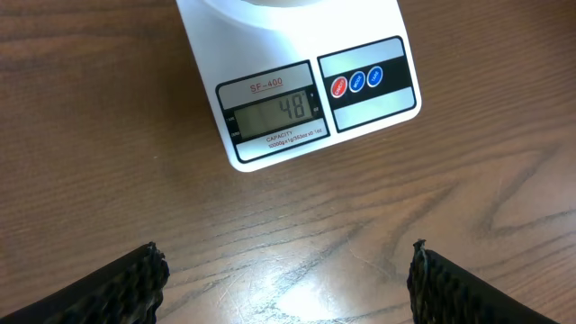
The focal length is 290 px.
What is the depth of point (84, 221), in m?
0.195
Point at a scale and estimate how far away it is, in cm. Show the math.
Position in the image: (307, 64)
Edge pixels: (206, 88), (403, 24)
Size in the image = √((403 - 206)² + (88 - 24)²) = 207 px
Physical size ≈ 15.1 cm
Depth = focal length × physical size / size in the image = 290 × 15.1 / 207 = 21.2 cm
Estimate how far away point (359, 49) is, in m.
0.210
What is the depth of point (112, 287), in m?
0.070
